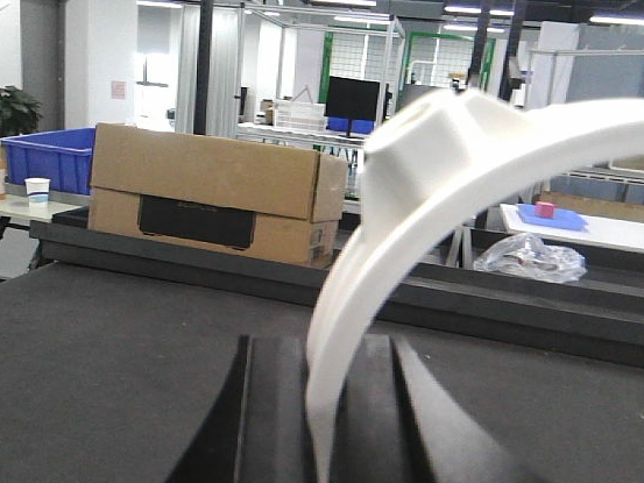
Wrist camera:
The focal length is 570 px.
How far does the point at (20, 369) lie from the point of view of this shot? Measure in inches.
31.3 in.

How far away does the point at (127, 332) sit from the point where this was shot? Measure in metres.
0.933 m.

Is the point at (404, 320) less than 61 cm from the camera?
No.

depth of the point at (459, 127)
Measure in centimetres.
9.1 cm.

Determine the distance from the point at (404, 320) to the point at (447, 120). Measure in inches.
38.9 in.

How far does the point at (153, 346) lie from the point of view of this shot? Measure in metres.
0.896 m.

